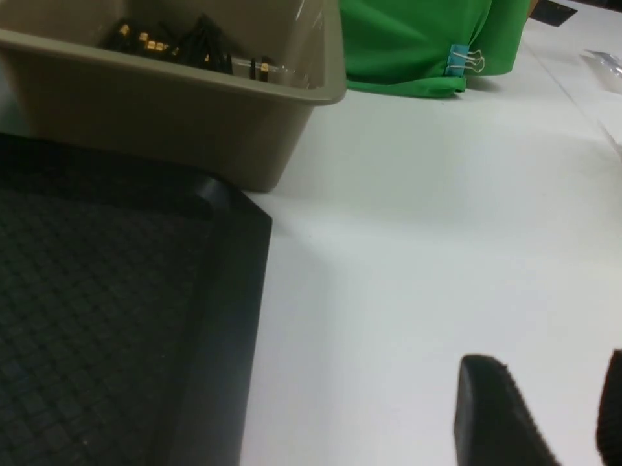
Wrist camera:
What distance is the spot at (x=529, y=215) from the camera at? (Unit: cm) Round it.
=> Looks like 46 cm.
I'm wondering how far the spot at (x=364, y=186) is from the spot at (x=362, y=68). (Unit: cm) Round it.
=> Around 21 cm, point to point.
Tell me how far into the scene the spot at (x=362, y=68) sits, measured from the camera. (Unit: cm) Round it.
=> It's about 61 cm away.
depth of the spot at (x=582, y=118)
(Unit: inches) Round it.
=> The depth is 26 in.
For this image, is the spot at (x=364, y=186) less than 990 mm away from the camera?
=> yep
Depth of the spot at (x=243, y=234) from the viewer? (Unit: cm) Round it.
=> Looks like 35 cm.
